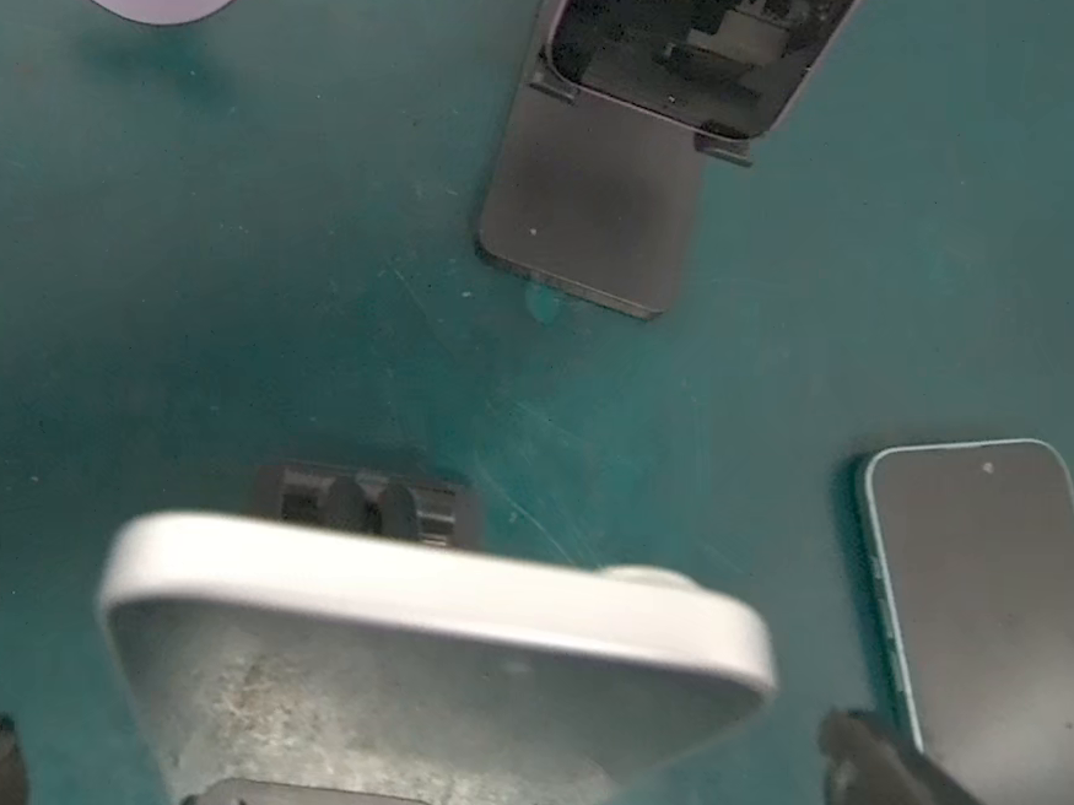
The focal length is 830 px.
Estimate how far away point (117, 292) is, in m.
0.261
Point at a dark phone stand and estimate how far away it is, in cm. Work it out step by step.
Pixel: (587, 222)
Edge pixels: (509, 116), (700, 188)
Apparent size = sqrt((700 - 509)^2 + (188 - 116)^2) = 204 px
Actual size ≈ 7.0 cm
Depth = focal length * actual size / apparent size = 830 * 7.0 / 204 = 28.5 cm
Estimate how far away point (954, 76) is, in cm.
32.2
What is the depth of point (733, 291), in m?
0.286
